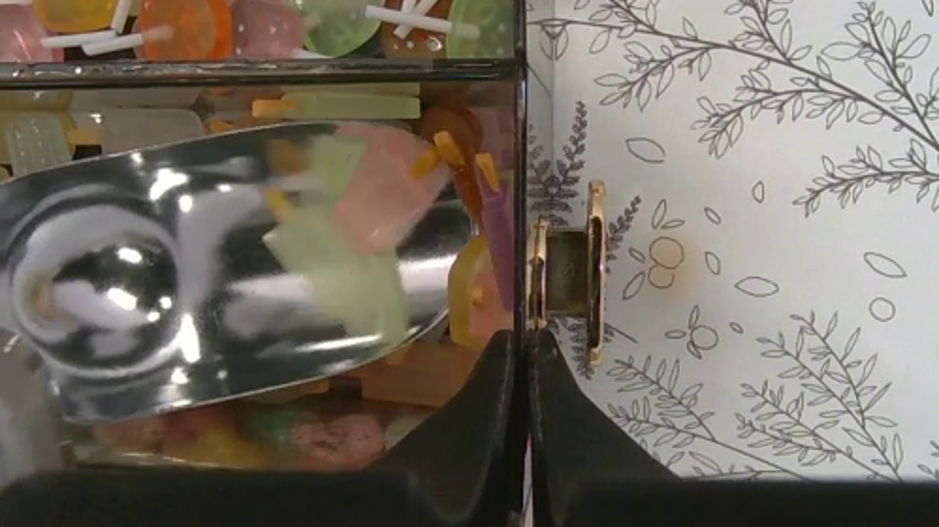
The shiny metal scoop at (x=128, y=264) lies roughly 9 centimeters from the fingertips.
